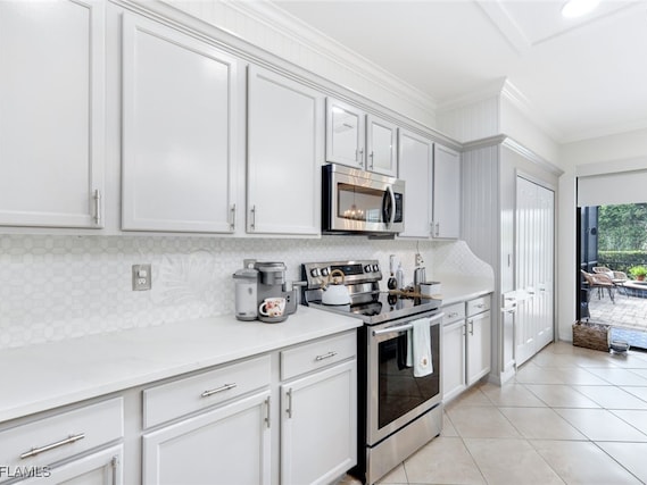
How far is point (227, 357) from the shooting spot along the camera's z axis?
132cm

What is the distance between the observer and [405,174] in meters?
2.75

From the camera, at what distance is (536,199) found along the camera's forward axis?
3816 millimetres

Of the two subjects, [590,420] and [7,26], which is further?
[590,420]

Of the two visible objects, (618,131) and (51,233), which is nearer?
(51,233)

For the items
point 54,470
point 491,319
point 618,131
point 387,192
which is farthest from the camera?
point 618,131

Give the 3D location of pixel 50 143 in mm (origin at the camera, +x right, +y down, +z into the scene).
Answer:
(-966, -351, 1236)

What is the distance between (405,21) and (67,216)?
2287mm

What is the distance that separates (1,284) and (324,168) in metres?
1.61

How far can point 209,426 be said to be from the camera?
1314mm

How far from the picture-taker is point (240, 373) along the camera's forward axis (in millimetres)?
1396

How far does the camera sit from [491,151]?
3.15 m

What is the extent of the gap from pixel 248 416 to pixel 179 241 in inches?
38.3

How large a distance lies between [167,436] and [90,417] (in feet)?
0.88

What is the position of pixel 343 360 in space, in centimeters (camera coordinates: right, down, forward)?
(11, 63, 180)

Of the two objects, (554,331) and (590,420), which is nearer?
(590,420)

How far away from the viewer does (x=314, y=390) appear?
1654 millimetres

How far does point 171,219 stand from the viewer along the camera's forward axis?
152 cm

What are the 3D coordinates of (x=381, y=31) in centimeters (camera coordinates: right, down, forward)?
(42, -151, 240)

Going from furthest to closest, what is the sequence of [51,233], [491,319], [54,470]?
[491,319] → [51,233] → [54,470]

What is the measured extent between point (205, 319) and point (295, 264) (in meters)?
0.72

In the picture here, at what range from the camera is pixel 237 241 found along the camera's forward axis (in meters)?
2.09

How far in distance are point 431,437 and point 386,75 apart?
2.93 meters
